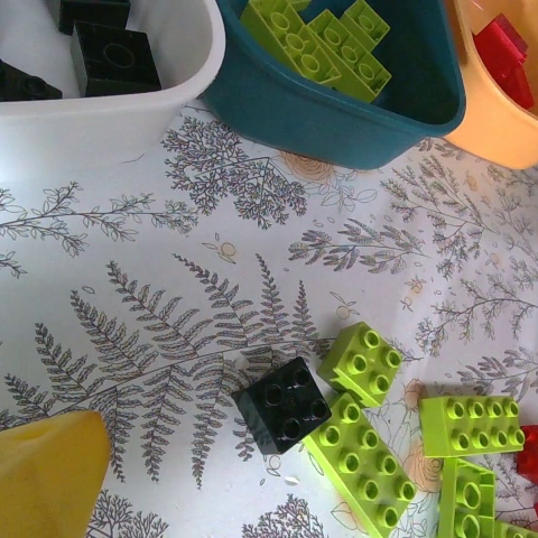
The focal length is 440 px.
How far is the studded black square brick at <284, 405> from the lime square brick at <362, 361>? Use centimetres.
Answer: 4.7 cm.
Is the studded black square brick at <284, 405> more than 5 cm in width?
Answer: No.
Estimate the camera's range to the long lime plate at <362, 464>. Use centimetres.
Answer: 21.0 cm.
